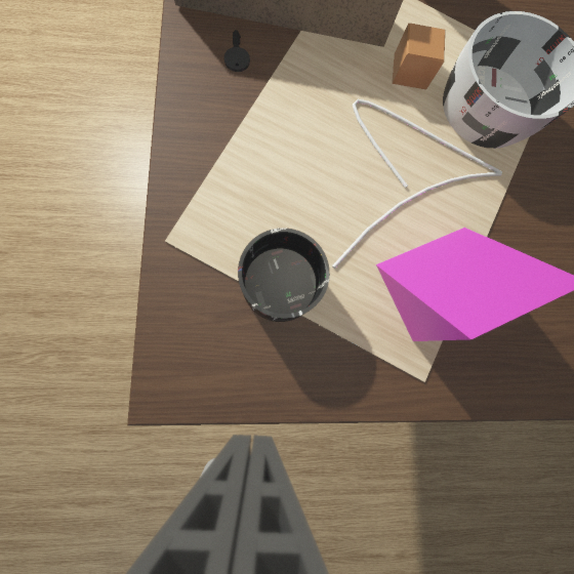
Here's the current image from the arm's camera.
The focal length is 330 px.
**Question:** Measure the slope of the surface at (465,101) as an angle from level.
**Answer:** 87 deg

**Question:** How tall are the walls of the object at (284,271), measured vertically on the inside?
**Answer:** 2 in

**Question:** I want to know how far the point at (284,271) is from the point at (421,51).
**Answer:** 10 in

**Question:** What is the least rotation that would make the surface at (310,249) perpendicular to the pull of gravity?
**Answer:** 89 deg

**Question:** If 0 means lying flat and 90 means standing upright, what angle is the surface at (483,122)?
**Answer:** 86 deg

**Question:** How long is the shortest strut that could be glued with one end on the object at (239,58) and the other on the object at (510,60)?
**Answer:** 8 in

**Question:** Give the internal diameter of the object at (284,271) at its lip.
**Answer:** 3 in

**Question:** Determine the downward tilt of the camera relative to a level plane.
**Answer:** 79 deg

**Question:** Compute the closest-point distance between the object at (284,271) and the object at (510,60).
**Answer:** 8 in

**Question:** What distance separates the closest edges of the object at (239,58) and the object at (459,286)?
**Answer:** 10 in

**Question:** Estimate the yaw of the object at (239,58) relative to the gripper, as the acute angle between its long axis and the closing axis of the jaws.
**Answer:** 65 deg

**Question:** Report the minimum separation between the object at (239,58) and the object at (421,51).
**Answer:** 6 in

